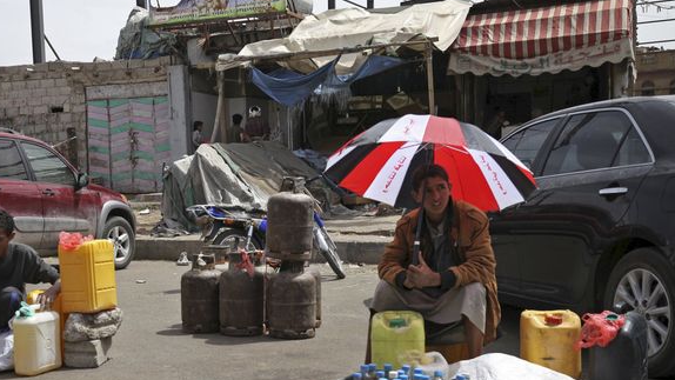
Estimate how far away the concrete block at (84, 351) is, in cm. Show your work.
Opposite edges: (63, 356), (109, 352)
Real size ~ 35.0 cm
Size in the image = sqrt((109 - 63)**2 + (356 - 352)**2) = 46 px
Focal length ~ 820 px
Depth = focal length * real size / size in the image = 820 * 35.0 / 46 = 623.9 cm
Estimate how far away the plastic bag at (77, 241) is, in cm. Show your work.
Opposite edges: (58, 237), (92, 238)
Real size ~ 24.9 cm
Size in the image = sqrt((92 - 58)**2 + (238 - 237)**2) = 34 px
Depth = focal length * real size / size in the image = 820 * 24.9 / 34 = 600.5 cm
